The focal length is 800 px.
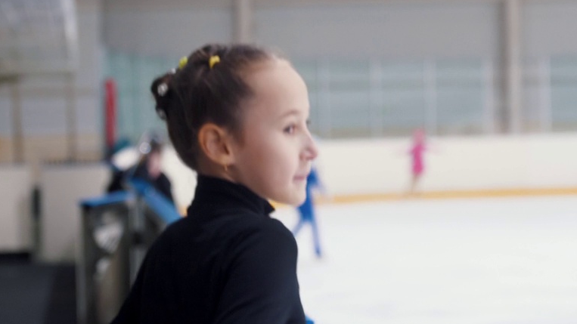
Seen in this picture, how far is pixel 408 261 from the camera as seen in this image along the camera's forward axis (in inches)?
263

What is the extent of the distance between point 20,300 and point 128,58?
1130 cm

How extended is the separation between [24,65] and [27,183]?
3.91m

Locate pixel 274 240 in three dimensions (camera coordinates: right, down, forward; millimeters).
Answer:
(-16, 91, 926)

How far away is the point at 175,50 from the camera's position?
1714cm

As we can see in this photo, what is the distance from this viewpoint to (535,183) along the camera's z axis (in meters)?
15.1

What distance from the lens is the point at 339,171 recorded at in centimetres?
1474

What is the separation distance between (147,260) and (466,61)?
55.4 feet

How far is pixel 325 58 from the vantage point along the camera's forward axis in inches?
674

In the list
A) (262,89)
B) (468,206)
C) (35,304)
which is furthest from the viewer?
(468,206)

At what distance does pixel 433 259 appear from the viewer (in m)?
6.87

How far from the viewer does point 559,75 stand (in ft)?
57.0

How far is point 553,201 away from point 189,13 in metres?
8.41

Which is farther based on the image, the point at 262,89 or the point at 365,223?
the point at 365,223

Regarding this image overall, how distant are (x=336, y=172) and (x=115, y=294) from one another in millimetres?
10328

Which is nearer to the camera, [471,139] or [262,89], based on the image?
[262,89]

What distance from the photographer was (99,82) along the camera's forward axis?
56.8ft

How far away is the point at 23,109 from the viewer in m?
16.9

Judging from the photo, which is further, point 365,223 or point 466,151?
point 466,151

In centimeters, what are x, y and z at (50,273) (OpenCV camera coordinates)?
(-252, 118, 838)

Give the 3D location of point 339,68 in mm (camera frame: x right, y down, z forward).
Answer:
(1066, -1981, 16982)

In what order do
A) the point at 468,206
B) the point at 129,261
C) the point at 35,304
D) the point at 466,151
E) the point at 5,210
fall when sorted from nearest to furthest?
the point at 129,261
the point at 35,304
the point at 5,210
the point at 468,206
the point at 466,151

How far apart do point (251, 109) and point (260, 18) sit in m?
16.5
